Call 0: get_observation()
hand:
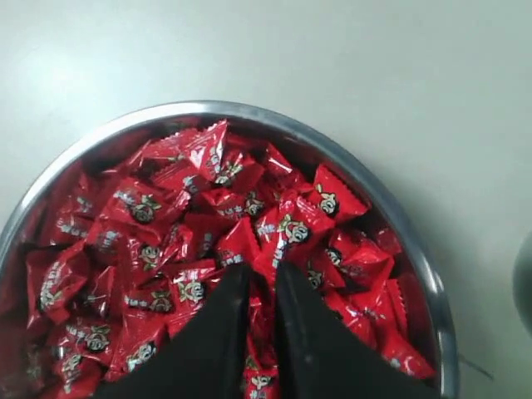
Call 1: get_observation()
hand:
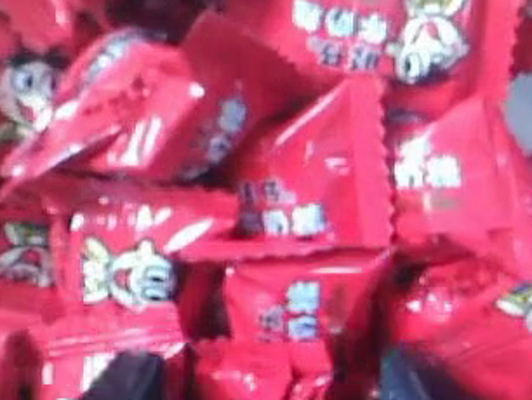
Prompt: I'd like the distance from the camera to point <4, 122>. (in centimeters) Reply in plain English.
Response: I'd say 11.9 cm.

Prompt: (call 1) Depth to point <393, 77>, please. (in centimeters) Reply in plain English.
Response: 12.0 cm from the camera.

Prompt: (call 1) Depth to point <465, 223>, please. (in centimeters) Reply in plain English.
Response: It's roughly 12.0 cm from the lens.

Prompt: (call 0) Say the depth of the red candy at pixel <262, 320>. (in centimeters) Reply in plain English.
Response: 20.5 cm.

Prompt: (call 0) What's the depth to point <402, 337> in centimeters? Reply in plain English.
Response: Somewhere near 18.2 cm.

